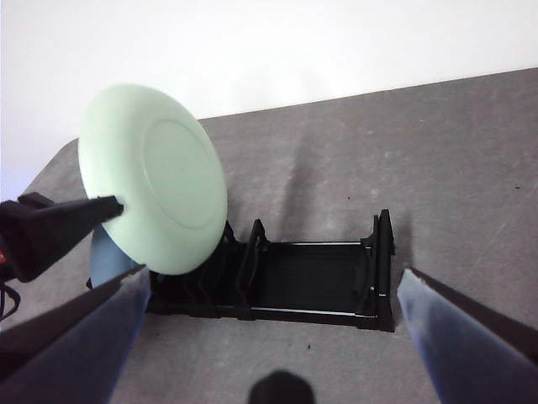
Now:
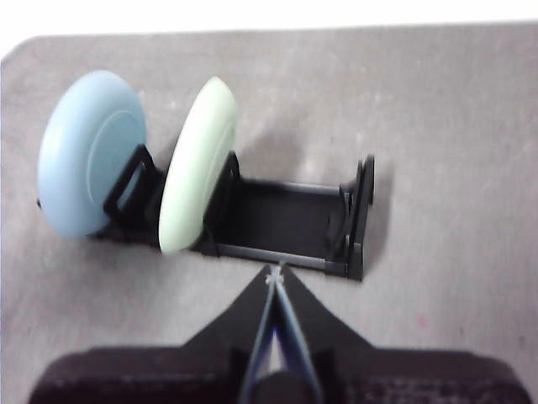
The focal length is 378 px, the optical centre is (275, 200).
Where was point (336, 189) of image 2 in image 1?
[358, 244]
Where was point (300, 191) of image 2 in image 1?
[323, 249]
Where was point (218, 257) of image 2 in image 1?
[254, 320]
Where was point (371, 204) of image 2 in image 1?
[393, 254]
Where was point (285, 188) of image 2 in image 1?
[309, 248]
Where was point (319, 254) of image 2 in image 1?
[348, 309]
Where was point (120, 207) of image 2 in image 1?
[160, 281]
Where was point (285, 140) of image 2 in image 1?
[305, 203]
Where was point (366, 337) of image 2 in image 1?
[404, 387]
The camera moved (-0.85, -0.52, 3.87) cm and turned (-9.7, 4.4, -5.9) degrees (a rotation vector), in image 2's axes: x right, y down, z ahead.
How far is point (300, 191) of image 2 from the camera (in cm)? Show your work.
In image 1: (323, 249)
Lens distortion: small
Corrected for the turn = (323, 249) rotated by (9.7, -4.4, 5.9) degrees = (292, 188)
Disparity in x = 292 - 300 = -8 px, too small to triangulate
Depth by eye ≈ 49.6 cm
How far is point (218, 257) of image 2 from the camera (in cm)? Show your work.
In image 1: (254, 320)
Lens distortion: small
Corrected for the turn = (254, 320) rotated by (9.7, -4.4, 5.9) degrees = (217, 249)
Disparity in y = 249 - 257 = -8 px, too small to triangulate
Depth by eye ≈ 47.2 cm
